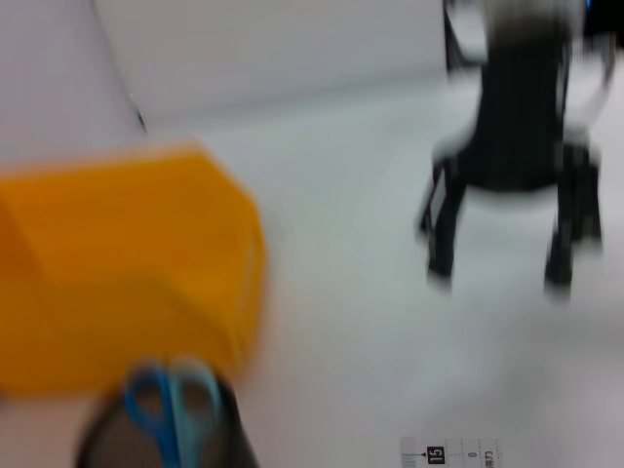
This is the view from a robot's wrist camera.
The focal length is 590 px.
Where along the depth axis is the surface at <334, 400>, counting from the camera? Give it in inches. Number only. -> 13.9
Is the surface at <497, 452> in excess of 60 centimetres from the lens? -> nope
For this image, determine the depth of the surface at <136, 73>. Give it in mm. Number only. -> 663
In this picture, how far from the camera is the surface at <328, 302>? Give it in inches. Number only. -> 15.9
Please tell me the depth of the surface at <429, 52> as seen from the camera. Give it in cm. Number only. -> 60.2
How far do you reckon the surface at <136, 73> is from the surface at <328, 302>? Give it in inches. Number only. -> 15.7
